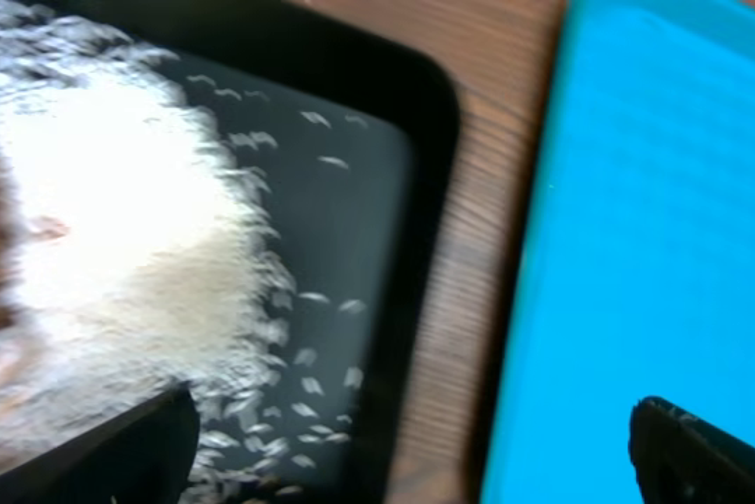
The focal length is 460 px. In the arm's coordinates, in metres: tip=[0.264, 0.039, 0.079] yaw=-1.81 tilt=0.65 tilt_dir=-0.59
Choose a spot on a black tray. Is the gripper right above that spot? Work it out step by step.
Black tray: pixel (357, 214)
Spot straight below the gripper: (359, 371)
Gap right in the picture ≈ -0.003 m
Gap up in the picture ≈ 0.062 m
Picture right, in the arm's axes = (cos(yaw), sin(yaw)) = (cos(-1.81), sin(-1.81)) = (-0.237, -0.972)
Picture up, in the arm's axes = (-sin(yaw), cos(yaw)) = (0.972, -0.237)
Move = gap right × picture right + gap up × picture up = -0.003 × (-0.237, -0.972) + 0.062 × (0.972, -0.237) = (0.061, -0.012) m
Target = tip + move = (0.264, 0.039) + (0.061, -0.012) = (0.325, 0.027) m
Length of the move = √(0.061² + (-0.012)²) = 0.062 m
Lined up (within 0.02 m)? 0.062 ≥ 0.02, so no
